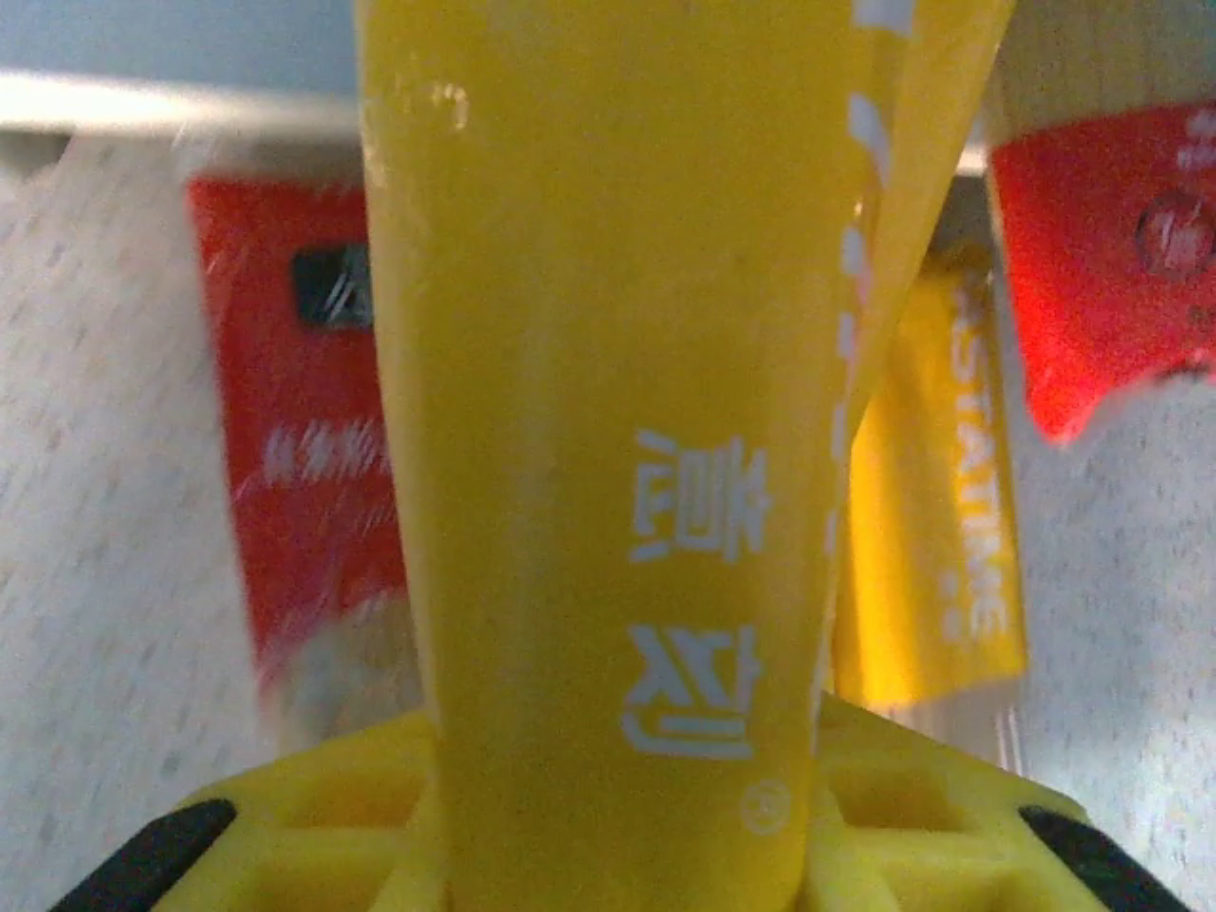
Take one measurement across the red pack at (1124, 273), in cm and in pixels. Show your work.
Real span: about 6.6 cm
Endpoints: (1101, 120), (1141, 383)
Span in the image = sqrt((1141 - 1101)^2 + (383 - 120)^2) = 266 px
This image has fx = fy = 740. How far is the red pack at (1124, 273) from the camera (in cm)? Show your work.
Depth = focal length * real span / span in the image = 740 * 6.6 / 266 = 18.4 cm
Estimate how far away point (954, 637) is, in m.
0.236
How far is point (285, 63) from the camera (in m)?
0.141
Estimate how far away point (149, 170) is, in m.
0.188
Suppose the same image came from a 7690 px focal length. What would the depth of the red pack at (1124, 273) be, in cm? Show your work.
Depth = focal length * real span / span in the image = 7690 * 6.6 / 266 = 190.8 cm
